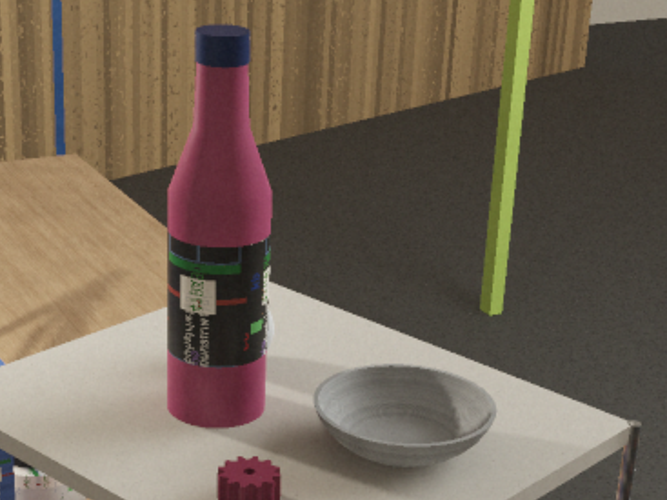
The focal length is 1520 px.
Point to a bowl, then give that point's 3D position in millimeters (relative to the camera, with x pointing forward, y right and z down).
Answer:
(404, 413), at (916, 43, 99)

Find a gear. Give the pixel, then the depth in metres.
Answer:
(249,486), 0.802 metres

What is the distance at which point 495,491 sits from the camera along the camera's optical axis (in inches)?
33.24

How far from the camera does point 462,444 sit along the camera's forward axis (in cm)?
84.1

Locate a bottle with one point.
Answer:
(219, 248)

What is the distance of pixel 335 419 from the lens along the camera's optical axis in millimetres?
891

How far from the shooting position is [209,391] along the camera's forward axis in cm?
89.0
